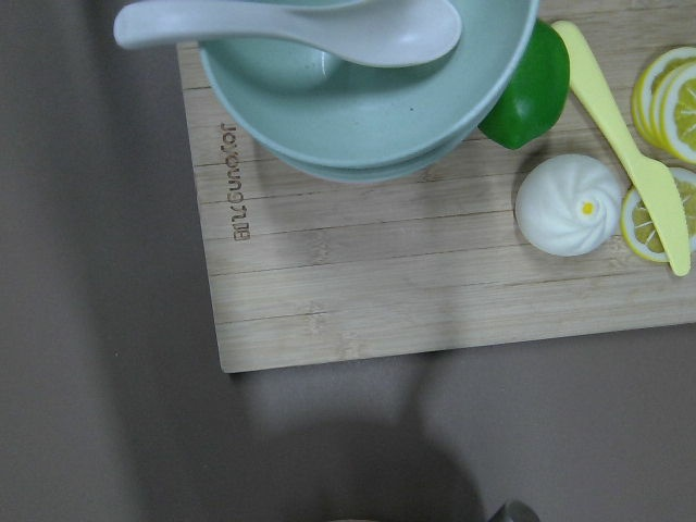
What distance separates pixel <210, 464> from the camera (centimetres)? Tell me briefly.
The camera sees pixel <210, 464> at a depth of 34.2 cm.
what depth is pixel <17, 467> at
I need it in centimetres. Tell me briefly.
The z-distance from the camera to pixel <17, 467> is 33.9 cm.
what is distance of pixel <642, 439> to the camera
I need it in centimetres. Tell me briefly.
The scene depth at pixel <642, 439> is 34.8 cm.
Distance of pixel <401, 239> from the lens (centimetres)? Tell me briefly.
Measured from the camera, pixel <401, 239> is 31.7 cm away.
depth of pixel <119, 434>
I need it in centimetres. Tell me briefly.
The depth of pixel <119, 434> is 33.7 cm.
